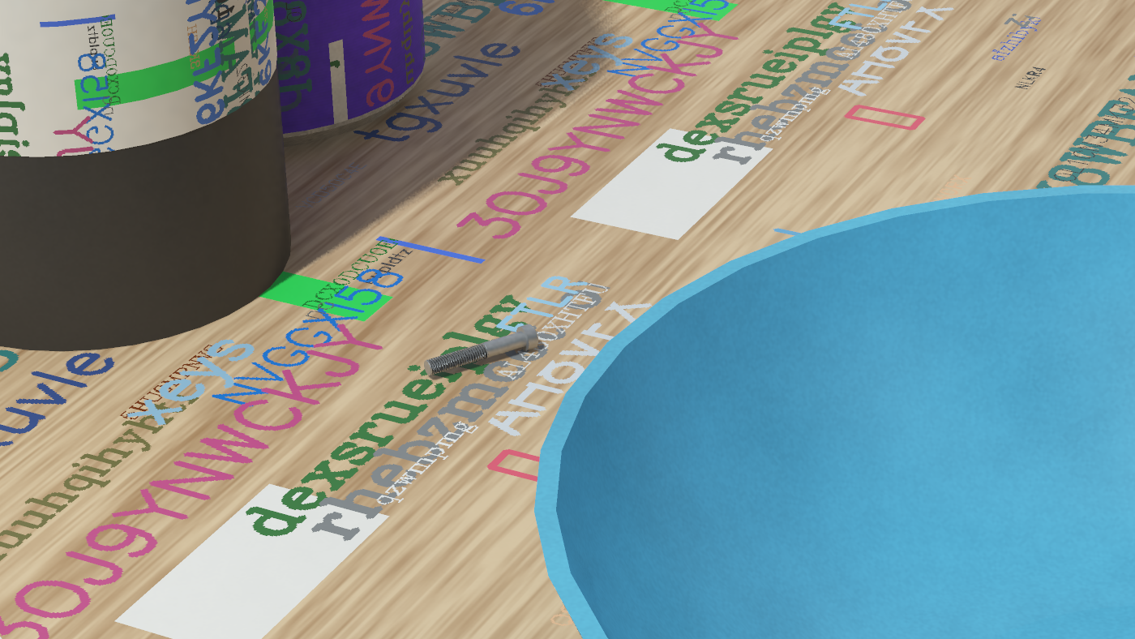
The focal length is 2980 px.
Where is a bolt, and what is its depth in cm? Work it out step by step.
Position in the image: (484, 350)
Opposite edges: (425, 371), (537, 334)
Span in the image = √((537 − 425)² + (371 − 334)²) = 118 px
Actual span ≈ 2.2 cm
Distance = focal length × actual span ÷ span in the image = 2980 × 2.2 ÷ 118 = 55.6 cm
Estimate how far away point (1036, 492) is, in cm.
47.8
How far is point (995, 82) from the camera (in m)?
0.647
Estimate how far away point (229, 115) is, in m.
0.547
